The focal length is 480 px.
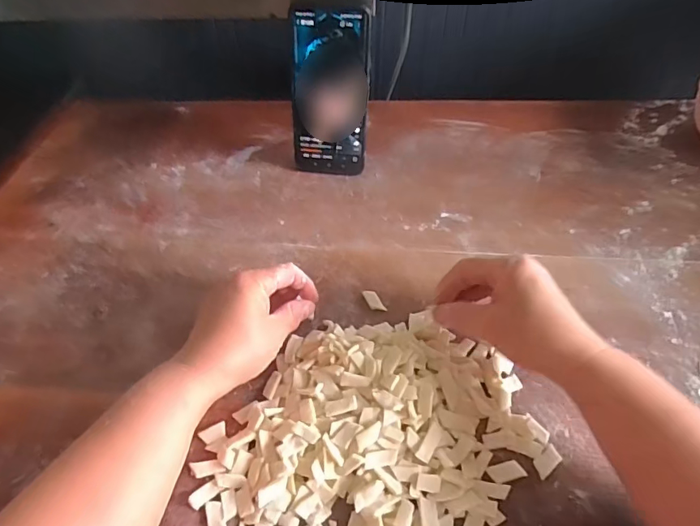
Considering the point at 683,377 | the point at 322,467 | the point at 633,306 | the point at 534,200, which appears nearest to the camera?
the point at 322,467

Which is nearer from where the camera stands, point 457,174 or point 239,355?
point 239,355

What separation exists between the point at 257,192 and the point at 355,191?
111 millimetres

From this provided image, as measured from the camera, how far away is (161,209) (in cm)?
52.3

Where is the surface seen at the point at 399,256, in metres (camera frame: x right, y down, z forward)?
(0.048, -0.007, 0.470)

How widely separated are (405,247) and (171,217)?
0.25m

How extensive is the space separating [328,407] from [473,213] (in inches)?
10.65

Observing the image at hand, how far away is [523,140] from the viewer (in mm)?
597

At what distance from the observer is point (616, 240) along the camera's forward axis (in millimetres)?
483

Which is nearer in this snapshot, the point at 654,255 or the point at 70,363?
the point at 70,363

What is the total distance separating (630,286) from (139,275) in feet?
1.51

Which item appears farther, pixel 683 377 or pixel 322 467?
pixel 683 377

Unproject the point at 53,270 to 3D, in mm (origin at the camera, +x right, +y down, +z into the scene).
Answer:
(-291, 8, 461)

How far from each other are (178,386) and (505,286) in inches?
9.17

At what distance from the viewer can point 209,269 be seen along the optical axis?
46.9 centimetres

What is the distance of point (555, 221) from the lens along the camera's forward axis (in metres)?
0.50

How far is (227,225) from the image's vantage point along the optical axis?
0.50 m

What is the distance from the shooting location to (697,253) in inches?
18.55

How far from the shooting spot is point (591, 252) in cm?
47.4

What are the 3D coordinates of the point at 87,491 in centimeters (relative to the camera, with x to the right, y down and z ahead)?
(-15.2, 13.2, 26.9)

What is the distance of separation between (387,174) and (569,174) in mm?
206

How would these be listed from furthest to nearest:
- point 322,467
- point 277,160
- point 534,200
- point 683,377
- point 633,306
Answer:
point 277,160, point 534,200, point 633,306, point 683,377, point 322,467

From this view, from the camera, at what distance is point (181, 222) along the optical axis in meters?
0.51
